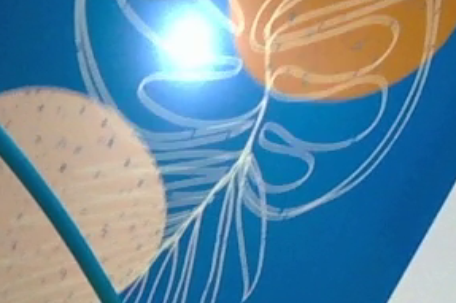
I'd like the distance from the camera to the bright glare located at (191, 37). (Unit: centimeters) 34.4 cm.
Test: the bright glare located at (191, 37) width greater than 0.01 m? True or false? true
